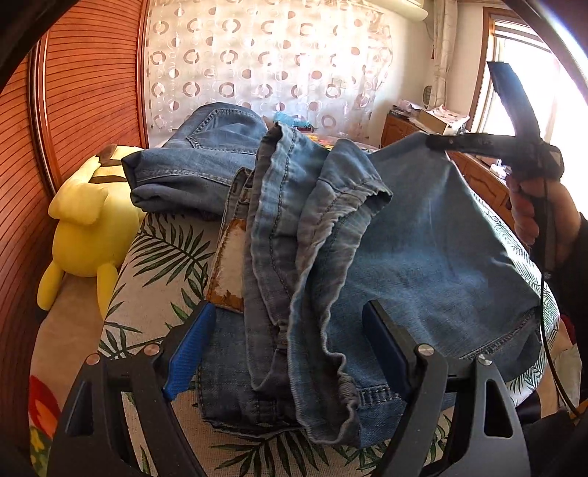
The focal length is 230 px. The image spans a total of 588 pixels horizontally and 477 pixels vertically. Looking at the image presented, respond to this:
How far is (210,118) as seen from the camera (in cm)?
28.4

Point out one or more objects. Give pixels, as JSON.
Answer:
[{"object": "wooden headboard", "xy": [84, 95]}, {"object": "yellow plush toy", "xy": [84, 220]}]

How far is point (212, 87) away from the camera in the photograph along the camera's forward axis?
1405 mm

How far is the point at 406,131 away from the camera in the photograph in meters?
1.591

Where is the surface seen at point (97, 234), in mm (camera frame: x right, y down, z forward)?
(-344, -23, 304)

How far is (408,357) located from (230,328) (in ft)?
0.275

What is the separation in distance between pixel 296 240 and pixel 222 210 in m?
0.072

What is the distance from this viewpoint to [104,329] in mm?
115

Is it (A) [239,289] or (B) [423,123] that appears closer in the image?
(A) [239,289]

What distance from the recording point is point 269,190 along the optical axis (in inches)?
5.36

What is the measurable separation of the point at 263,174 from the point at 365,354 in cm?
12.2

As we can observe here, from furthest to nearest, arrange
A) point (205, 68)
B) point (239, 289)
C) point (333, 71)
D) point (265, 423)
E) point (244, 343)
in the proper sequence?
point (333, 71) → point (205, 68) → point (239, 289) → point (244, 343) → point (265, 423)

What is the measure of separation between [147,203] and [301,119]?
1919 millimetres

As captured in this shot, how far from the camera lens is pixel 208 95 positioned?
144.5cm

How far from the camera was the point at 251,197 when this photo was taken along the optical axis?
14.0cm

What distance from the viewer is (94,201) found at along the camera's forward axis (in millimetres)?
292

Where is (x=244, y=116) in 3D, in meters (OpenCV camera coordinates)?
(-0.068, -0.198, 0.300)

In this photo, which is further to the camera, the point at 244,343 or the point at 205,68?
the point at 205,68
